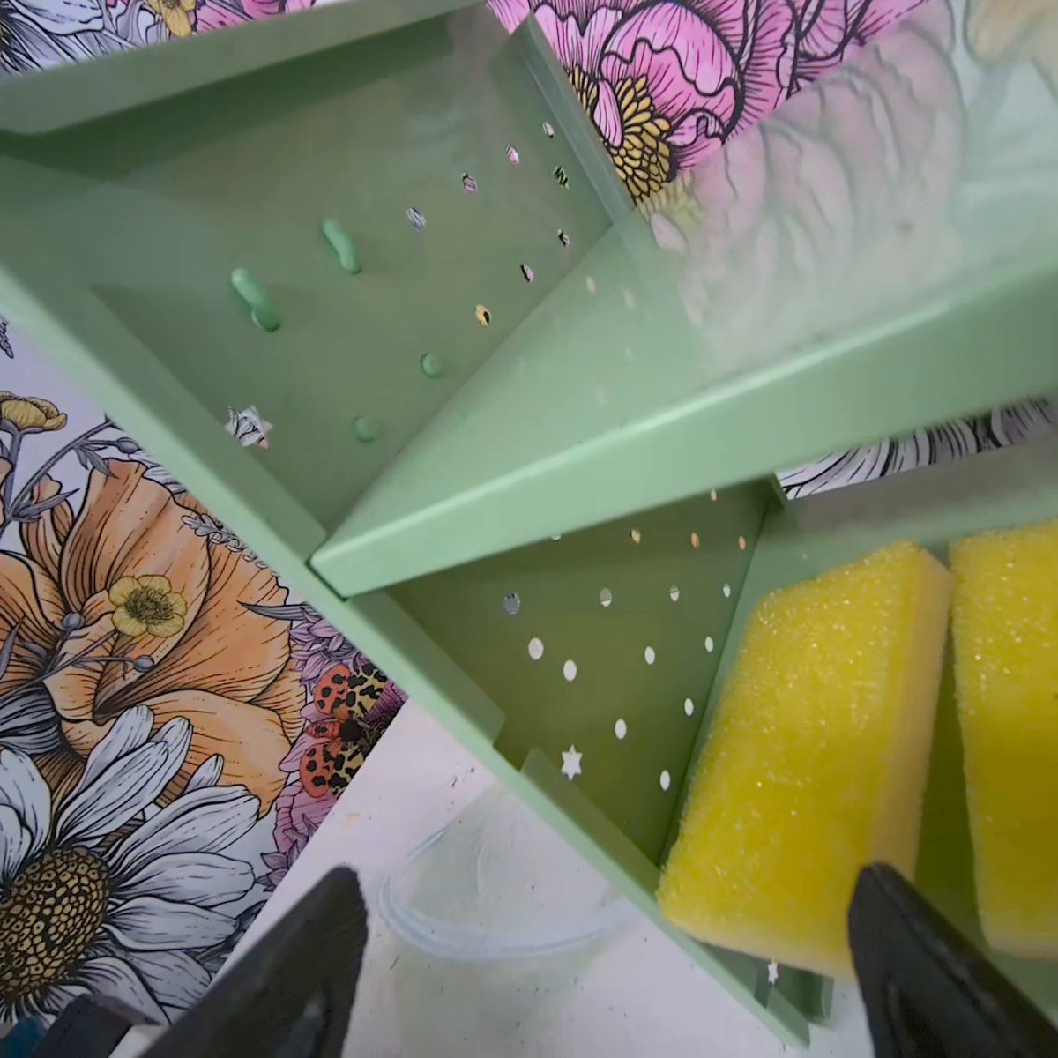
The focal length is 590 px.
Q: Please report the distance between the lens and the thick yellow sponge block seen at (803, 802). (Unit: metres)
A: approximately 0.155 metres
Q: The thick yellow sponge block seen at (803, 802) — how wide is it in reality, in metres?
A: approximately 0.067 metres
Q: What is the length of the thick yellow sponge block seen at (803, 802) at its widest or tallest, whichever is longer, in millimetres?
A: approximately 116 millimetres
